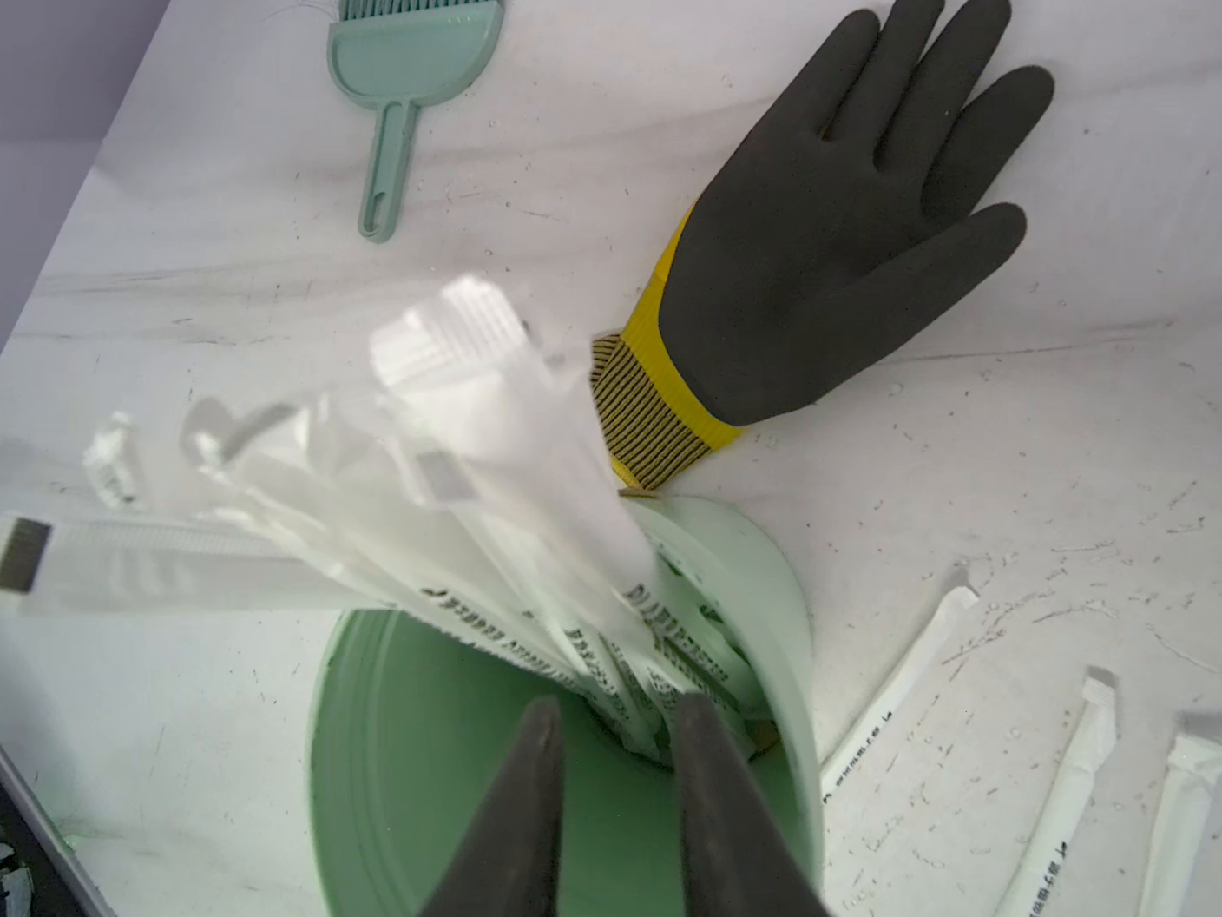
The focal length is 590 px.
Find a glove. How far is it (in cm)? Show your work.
Pixel: (828, 247)
Endpoints: (725, 165), (923, 328)
Span in pixels = sqrt((923 - 725)**2 + (328 - 165)**2) = 256 px
Real span ~ 10.6 cm
Distance from the camera = focal length * real span / span in pixels = 590 * 10.6 / 256 = 24.4 cm
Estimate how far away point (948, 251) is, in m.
0.213
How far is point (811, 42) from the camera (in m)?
0.277
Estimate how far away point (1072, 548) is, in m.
0.217
